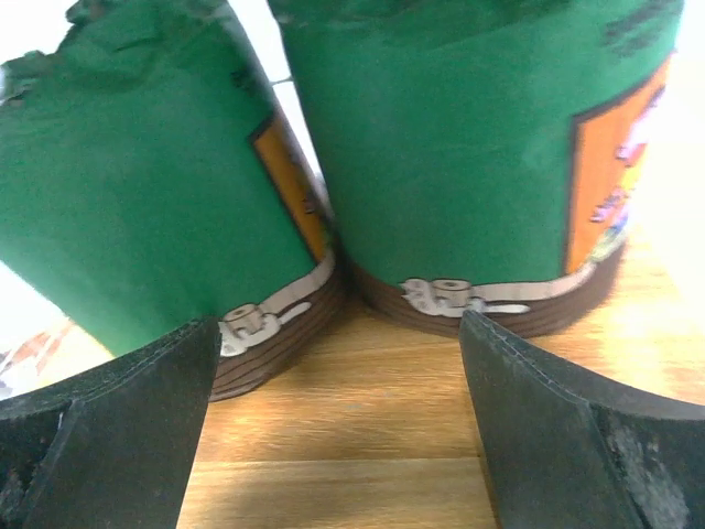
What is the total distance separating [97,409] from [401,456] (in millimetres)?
93

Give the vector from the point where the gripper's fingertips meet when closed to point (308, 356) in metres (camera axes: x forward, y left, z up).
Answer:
(0.028, 0.013, -0.017)

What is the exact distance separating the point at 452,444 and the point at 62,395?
107 millimetres

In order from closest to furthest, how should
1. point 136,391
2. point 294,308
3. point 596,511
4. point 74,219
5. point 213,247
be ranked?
point 596,511 < point 136,391 < point 74,219 < point 213,247 < point 294,308

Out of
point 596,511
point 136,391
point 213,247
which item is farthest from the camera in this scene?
point 213,247

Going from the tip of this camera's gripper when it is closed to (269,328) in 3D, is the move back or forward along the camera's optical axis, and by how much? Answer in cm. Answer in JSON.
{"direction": "forward", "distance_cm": 2.1}

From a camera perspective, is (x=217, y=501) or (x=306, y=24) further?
(x=217, y=501)

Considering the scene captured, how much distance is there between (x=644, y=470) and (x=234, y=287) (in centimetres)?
12.9

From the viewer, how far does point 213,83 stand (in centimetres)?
12.6

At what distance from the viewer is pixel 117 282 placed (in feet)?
0.445

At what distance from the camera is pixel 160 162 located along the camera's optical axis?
0.403ft

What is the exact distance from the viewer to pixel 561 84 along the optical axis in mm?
99

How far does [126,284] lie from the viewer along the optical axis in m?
0.136

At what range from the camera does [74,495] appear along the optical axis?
73 mm

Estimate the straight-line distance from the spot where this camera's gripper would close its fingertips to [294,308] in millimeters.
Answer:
31

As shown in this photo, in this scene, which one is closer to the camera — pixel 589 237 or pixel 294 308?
pixel 589 237

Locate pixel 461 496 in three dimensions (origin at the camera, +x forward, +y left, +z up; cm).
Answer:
(12.5, -3.1, -6.7)

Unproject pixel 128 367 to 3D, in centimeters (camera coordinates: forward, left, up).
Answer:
(9.6, 5.1, -2.3)

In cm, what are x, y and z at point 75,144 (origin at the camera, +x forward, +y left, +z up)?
(11.2, 7.3, 3.2)

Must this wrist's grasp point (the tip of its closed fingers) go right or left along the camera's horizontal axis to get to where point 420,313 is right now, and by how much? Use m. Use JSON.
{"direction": "right", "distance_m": 0.031}

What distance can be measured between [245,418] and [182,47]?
0.417 feet

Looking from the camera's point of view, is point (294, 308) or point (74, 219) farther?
point (294, 308)

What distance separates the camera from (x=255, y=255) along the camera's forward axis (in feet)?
0.504

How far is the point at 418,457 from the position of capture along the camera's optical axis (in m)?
0.136

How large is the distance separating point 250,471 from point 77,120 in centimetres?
12.1

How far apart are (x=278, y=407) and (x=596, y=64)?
5.76 inches

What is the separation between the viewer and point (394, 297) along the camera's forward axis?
16.8 centimetres
